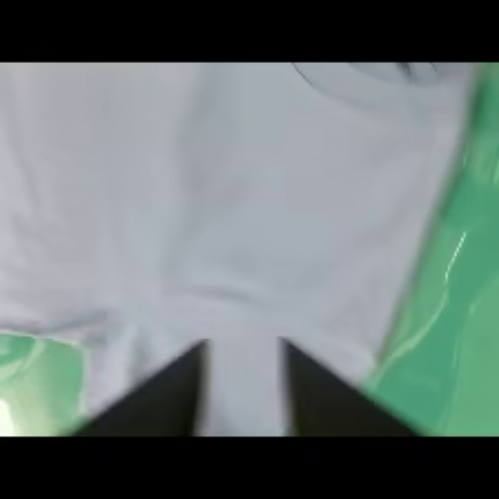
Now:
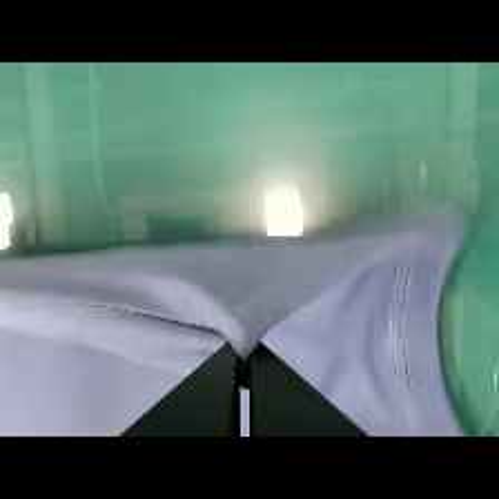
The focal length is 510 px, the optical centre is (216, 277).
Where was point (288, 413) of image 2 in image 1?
on the gripper
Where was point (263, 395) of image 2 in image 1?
on the gripper
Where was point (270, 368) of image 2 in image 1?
on the gripper
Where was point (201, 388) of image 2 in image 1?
on the gripper
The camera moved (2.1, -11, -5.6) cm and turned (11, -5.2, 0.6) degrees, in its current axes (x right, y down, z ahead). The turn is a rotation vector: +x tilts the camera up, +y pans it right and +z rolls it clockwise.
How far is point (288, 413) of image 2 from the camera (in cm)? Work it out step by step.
Match in image 1: it moves with the camera, so can't triangulate
Estimated depth ≈ 11.1 cm
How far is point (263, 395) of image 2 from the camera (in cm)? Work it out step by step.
Match in image 1: it moves with the camera, so can't triangulate
Estimated depth ≈ 12.2 cm
